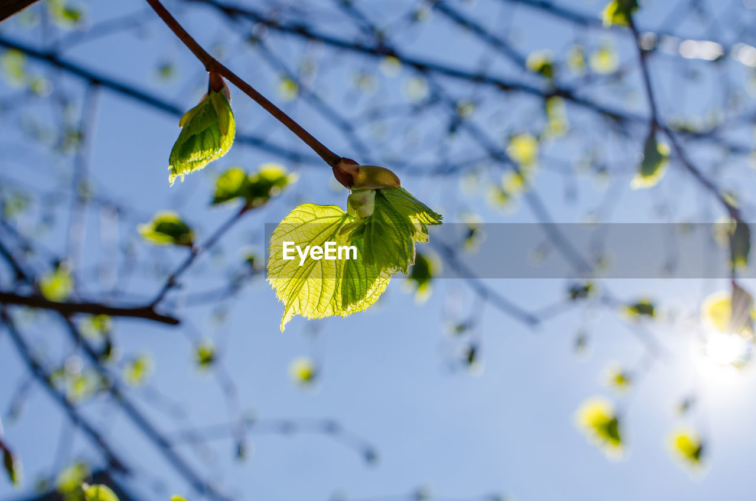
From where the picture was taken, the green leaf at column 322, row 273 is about 4.8 inches away.
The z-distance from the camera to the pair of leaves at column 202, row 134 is 4.8 inches.
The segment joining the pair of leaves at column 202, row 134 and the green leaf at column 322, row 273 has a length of 1.6 inches.
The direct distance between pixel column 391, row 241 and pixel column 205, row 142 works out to 1.9 inches.
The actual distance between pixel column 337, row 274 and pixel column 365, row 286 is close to 0.3 inches.
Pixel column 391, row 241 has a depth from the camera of 4.3 inches.
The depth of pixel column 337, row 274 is 4.8 inches.
